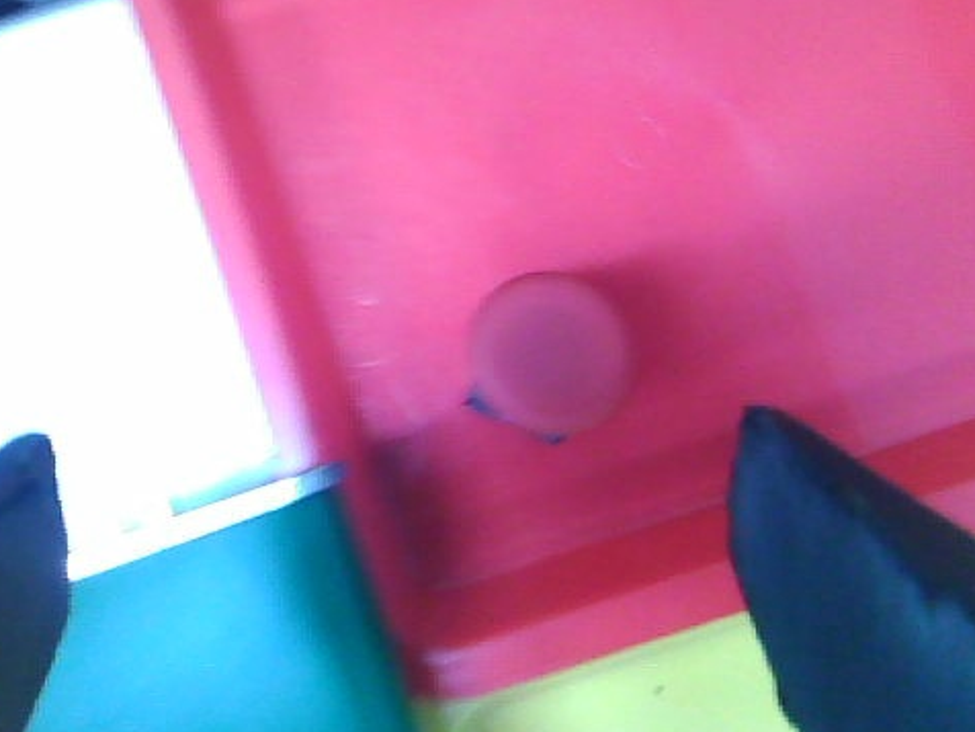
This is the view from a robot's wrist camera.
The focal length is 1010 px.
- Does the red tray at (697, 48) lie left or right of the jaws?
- right
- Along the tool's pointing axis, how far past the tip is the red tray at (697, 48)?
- 8.7 inches
